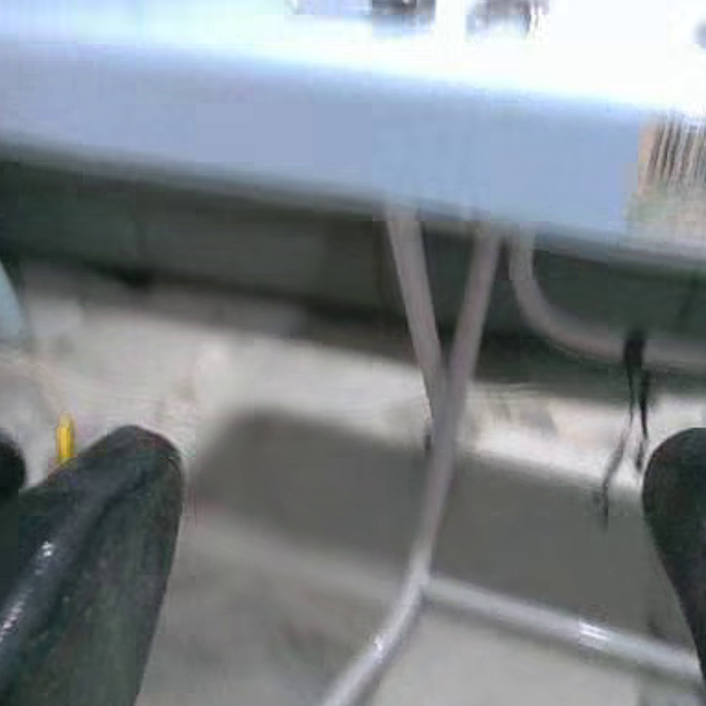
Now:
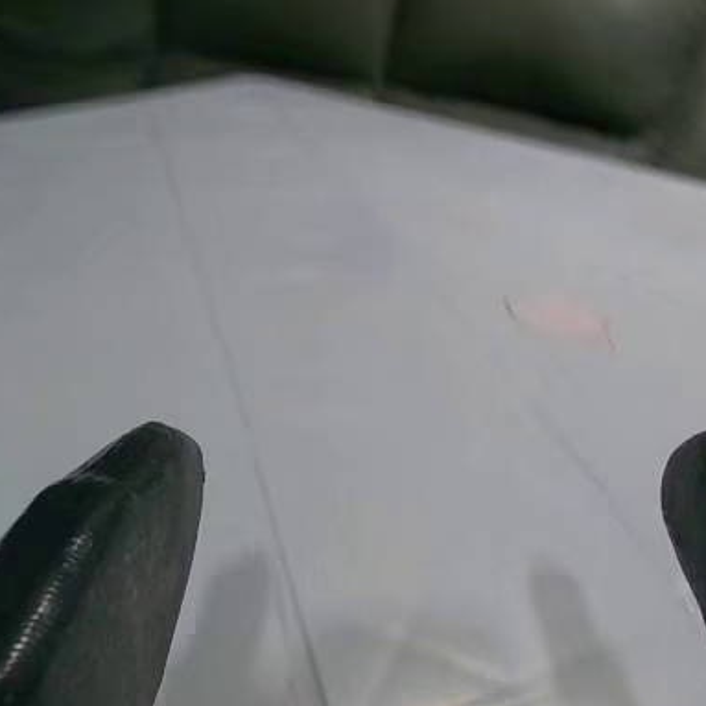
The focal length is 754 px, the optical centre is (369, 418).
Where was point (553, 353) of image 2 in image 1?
out of view
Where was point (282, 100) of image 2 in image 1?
out of view
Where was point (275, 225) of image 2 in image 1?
out of view
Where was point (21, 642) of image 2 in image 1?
on the gripper
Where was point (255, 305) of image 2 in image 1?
out of view
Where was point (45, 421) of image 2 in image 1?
out of view
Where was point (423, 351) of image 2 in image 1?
out of view
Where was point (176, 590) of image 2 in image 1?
on the gripper
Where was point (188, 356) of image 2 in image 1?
out of view
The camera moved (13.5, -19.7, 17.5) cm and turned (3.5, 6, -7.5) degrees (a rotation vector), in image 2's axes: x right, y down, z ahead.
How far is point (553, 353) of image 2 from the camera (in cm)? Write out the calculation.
Match in image 1: out of view, so can't triangulate
Estimated depth ~ 32.5 cm
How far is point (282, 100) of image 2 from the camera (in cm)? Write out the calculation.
Match in image 1: out of view, so can't triangulate
Estimated depth ~ 70.8 cm
